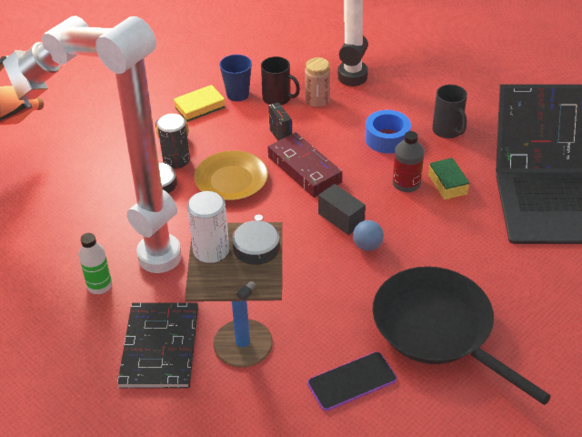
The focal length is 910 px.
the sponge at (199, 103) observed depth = 2.31 meters
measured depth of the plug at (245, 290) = 1.56 meters
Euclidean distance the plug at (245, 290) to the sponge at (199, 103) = 0.88 meters
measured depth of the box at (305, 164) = 2.13 meters
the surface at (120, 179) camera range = 2.16 meters
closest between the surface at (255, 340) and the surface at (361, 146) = The surface at (255, 340)
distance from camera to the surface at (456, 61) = 2.47 meters
